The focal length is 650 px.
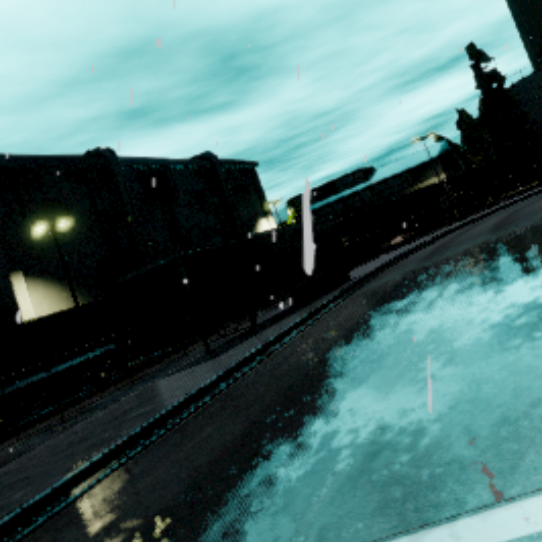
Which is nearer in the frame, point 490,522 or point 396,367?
point 490,522

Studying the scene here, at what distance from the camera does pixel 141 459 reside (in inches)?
500

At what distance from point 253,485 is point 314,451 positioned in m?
0.75

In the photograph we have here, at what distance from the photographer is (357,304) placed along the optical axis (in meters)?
23.8

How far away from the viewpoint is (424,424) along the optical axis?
7.20 m

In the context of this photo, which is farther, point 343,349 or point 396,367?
point 343,349

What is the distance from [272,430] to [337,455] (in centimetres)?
271

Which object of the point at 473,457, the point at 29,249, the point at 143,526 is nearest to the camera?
the point at 473,457

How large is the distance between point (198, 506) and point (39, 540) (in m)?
3.02

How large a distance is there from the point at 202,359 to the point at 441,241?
2224cm

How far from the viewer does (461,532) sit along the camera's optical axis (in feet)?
15.4

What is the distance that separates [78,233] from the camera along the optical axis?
5105 cm

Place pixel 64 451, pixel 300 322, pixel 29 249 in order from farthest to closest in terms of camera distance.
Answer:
pixel 29 249
pixel 300 322
pixel 64 451

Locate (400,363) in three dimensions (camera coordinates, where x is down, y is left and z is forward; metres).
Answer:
(1.40, -2.12, 10.74)

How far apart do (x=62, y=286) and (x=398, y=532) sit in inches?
1789

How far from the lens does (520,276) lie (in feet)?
45.9

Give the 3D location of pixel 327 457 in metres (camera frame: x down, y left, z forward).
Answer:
(1.94, -0.69, 7.72)

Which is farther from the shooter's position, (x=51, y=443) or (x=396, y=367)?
(x=51, y=443)

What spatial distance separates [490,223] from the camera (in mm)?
39490

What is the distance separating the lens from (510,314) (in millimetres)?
10564

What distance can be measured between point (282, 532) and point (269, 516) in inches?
21.8

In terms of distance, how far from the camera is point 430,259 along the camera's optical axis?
30.2 meters

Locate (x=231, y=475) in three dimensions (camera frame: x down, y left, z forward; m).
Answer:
(2.36, 0.38, 8.86)
